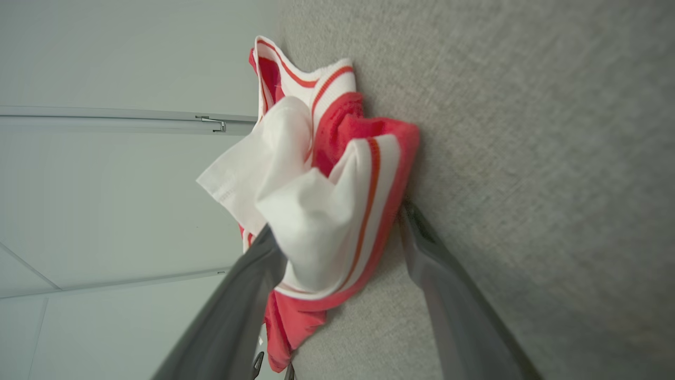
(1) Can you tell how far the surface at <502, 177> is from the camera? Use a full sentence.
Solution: The depth of the surface at <502, 177> is 0.065 m.
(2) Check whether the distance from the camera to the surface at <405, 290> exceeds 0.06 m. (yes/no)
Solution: Yes.
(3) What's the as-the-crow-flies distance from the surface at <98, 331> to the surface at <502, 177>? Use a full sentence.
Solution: The actual distance between the surface at <98, 331> and the surface at <502, 177> is close to 1.332 m.
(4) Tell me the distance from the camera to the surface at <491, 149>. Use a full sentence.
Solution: The surface at <491, 149> sits 0.066 m from the camera.
